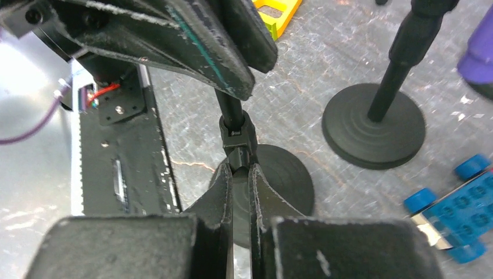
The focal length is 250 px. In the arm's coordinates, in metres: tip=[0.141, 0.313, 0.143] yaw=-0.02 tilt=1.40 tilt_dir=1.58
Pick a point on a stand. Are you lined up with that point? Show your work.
Stand: pixel (374, 130)
Going straight down, the gripper lands at: (242, 168)
Error right in the picture ≈ 0.123 m
Error up in the picture ≈ 0.083 m
Picture right, in the arm's axes = (cos(yaw), sin(yaw)) = (cos(-0.02), sin(-0.02)) = (1.000, -0.020)
Picture up, in the arm's axes = (-sin(yaw), cos(yaw)) = (0.020, 1.000)
Move = error right · picture right + error up · picture up = 0.123 · (1.000, -0.020) + 0.083 · (0.020, 1.000) = (0.125, 0.081) m
Target = tip + move = (0.141, 0.313) + (0.125, 0.081) = (0.266, 0.394) m
Distance to move = √(0.125² + 0.081²) = 0.149 m
Lined up (within 0.02 m)? 0.149 ≥ 0.02, so no
